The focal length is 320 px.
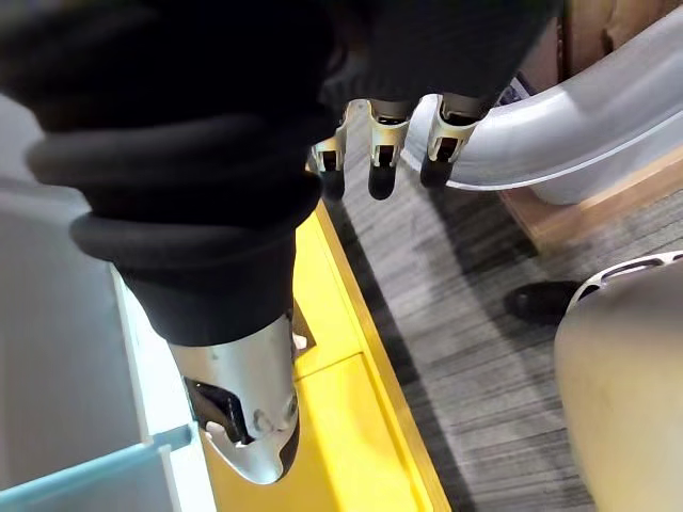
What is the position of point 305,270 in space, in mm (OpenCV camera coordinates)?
(-45, 5, 541)

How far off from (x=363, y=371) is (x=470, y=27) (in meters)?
0.452

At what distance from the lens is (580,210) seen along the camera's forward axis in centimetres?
38.1

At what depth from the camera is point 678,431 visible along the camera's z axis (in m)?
0.104

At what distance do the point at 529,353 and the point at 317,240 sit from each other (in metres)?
0.406

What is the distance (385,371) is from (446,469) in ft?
0.888

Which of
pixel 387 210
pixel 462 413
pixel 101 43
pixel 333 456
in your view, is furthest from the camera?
pixel 387 210

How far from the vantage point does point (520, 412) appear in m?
0.549

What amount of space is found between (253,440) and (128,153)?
62 mm

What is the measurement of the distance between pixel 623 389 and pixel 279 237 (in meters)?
0.150

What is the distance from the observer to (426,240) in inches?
26.22

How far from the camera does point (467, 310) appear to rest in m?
0.609

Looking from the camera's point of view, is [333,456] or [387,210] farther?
[387,210]

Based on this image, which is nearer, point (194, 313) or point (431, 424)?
point (194, 313)

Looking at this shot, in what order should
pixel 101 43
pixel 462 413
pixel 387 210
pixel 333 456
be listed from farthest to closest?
pixel 387 210 > pixel 462 413 > pixel 333 456 > pixel 101 43

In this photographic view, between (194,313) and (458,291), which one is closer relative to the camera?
(194,313)

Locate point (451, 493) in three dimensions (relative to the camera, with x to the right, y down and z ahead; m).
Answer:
(0.219, 0.415, 0.595)

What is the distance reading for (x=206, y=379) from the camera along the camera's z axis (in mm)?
66

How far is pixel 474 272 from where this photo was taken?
0.609 meters

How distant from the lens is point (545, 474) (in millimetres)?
521

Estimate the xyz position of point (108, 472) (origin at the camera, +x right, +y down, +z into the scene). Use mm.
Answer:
(-582, 532, 839)

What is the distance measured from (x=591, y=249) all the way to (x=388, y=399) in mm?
400

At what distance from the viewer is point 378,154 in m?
0.163
